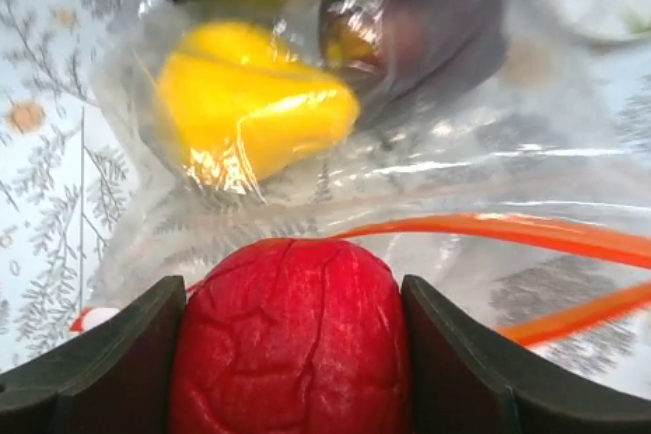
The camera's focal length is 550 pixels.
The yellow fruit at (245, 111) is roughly 8cm across.
